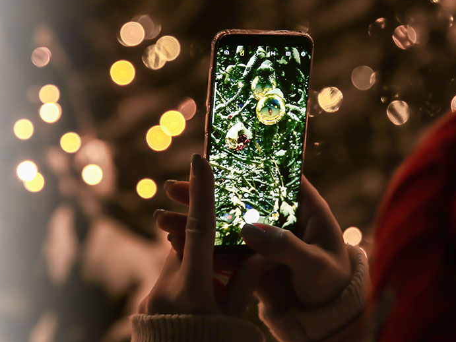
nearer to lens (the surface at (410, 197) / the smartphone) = the surface at (410, 197)
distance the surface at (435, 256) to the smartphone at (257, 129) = 24.2 centimetres
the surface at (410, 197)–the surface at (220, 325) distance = 16.4 centimetres
